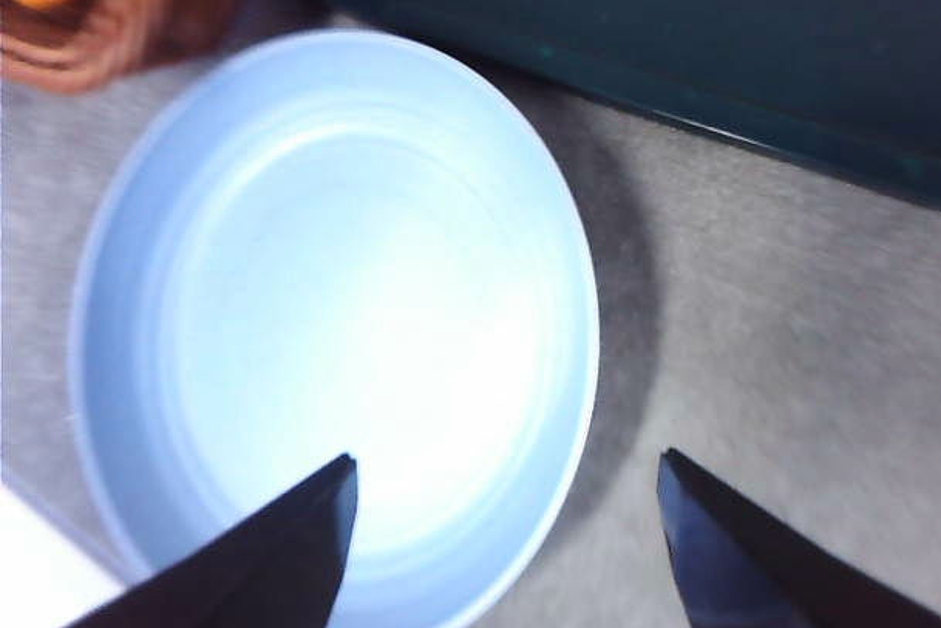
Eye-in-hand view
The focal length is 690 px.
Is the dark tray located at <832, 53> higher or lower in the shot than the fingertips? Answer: higher
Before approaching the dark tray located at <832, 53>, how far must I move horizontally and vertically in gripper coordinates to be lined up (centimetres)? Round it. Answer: right by 9 / up by 7
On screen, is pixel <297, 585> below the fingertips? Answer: yes
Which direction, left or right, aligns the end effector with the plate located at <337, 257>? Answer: left
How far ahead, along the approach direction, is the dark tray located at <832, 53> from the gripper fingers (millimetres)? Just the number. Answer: 98
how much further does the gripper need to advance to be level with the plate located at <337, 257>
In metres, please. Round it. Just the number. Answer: 0.13
